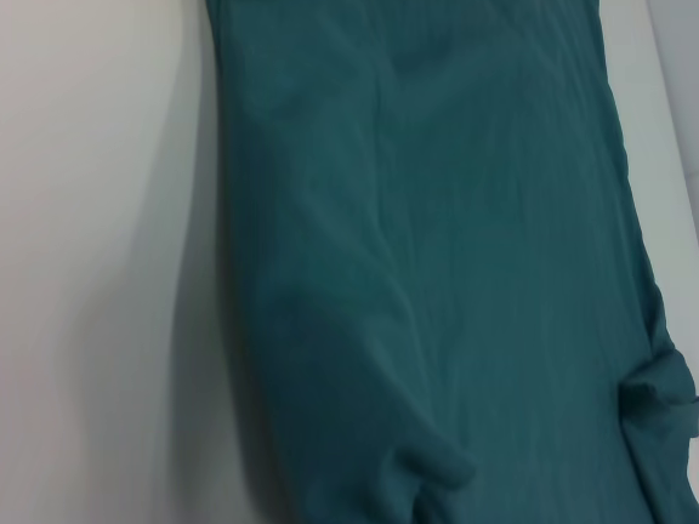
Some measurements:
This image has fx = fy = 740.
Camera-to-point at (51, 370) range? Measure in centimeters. 16.0
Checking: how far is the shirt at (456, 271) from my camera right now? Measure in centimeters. 33.6
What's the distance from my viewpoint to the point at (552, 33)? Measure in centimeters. 61.0
